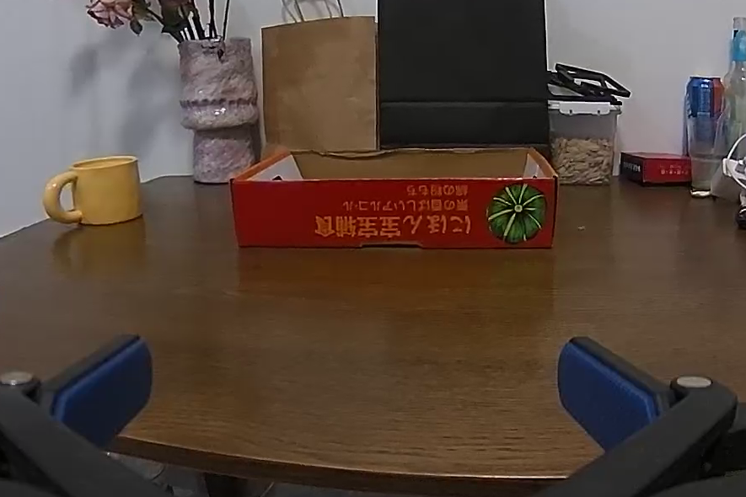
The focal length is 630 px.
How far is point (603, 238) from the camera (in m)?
0.622
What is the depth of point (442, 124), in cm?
92.6
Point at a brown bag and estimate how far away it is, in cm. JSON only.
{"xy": [320, 104], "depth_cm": 100.8}
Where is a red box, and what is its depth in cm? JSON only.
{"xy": [652, 168], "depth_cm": 86.9}
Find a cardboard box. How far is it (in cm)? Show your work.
Pixel: (405, 195)
Edge pixels: (232, 198), (555, 198)
Size in the image = 555 - 232 = 323 px
Actual size ≈ 32.3 cm
Distance from the camera = focal length × actual size / size in the image = 630 × 32.3 / 323 = 63.0 cm
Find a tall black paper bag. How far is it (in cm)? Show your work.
Pixel: (461, 35)
Edge pixels: (377, 58), (546, 56)
Size in the image = √((546 - 377)² + (58 - 56)²) = 169 px
Actual size ≈ 25.2 cm
Distance from the camera = focal length × actual size / size in the image = 630 × 25.2 / 169 = 93.9 cm
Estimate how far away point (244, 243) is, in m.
0.648
